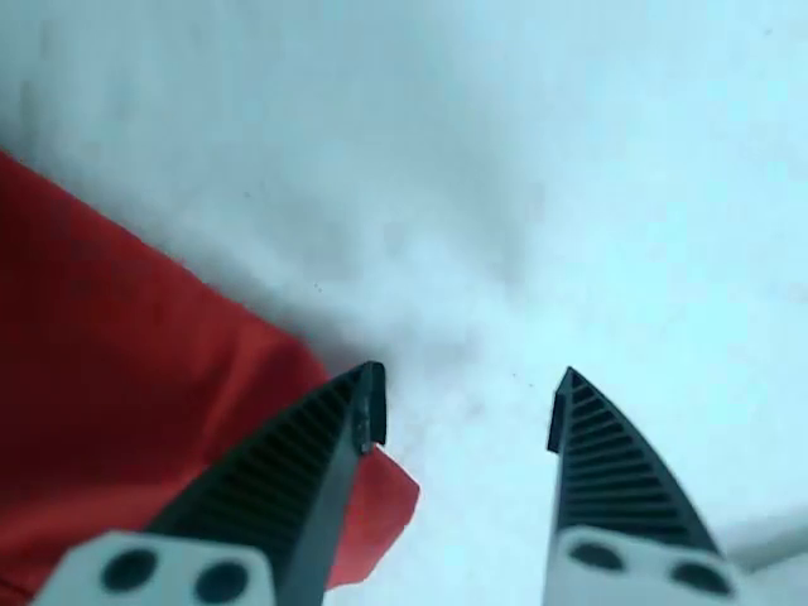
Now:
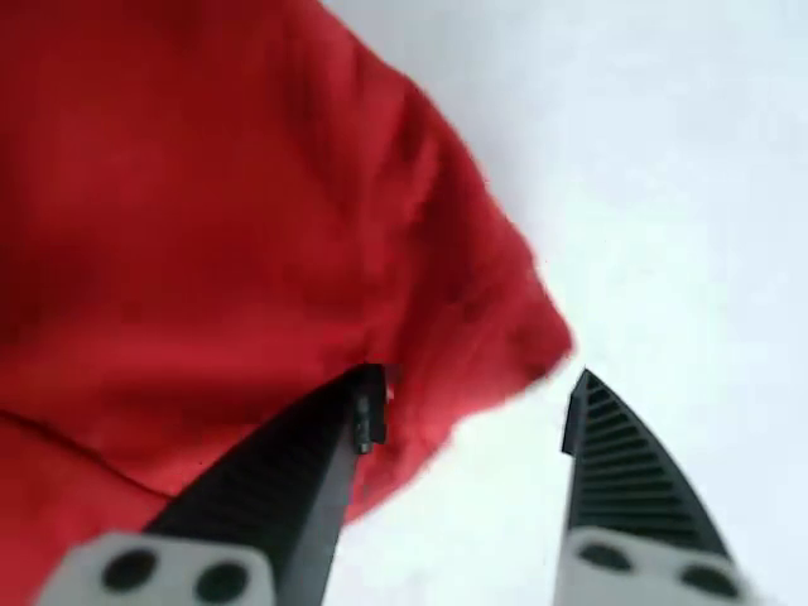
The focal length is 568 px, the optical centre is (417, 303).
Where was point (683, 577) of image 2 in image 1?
on the gripper
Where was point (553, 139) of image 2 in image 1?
out of view
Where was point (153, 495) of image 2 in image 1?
hidden
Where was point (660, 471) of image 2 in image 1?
on the gripper
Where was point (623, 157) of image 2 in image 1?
out of view
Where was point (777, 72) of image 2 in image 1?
out of view
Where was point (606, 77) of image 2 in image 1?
out of view
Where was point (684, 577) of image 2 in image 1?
on the gripper
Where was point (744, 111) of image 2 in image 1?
out of view
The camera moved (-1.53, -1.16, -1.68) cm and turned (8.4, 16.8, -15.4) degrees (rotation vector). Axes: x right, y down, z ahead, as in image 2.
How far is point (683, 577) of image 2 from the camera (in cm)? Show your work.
In image 1: it moves with the camera, so can't triangulate
Depth by eye ~ 7.0 cm
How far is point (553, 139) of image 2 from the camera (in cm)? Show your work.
In image 1: out of view, so can't triangulate
Depth by eye ~ 15.1 cm
